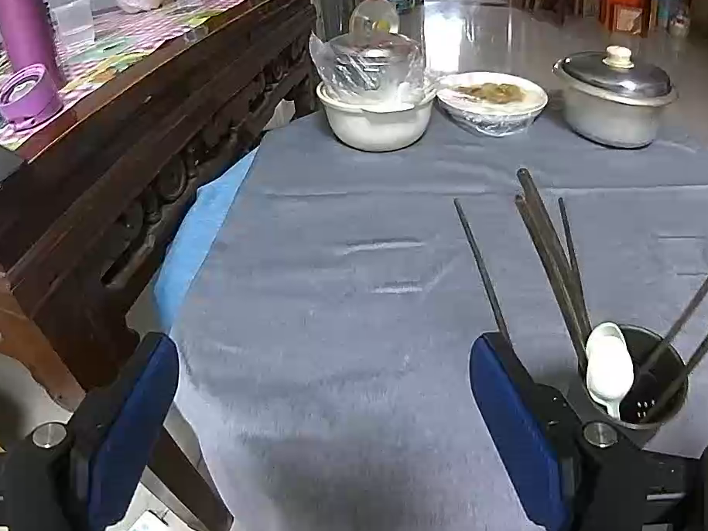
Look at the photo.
1. Would the plastic-wrapped bowl at pixel (487, 118) be left of centre in a horizontally flipped copy of this image?
yes
2. To put the pot at pixel (616, 101) dead centre, is aiming the camera a bit more to the right the correct fix?
yes
3. Suppose a robot must pull the plastic-wrapped bowl at pixel (487, 118), not push it, so it ends up further off-centre in the image. Which side of the plastic-wrapped bowl at pixel (487, 118) should the gripper hold, right or left?
right
4. Imagine arms parked at each side of the frame. Which arm, left or right, would need to stretch less to reach the pot at pixel (616, 101)?
right
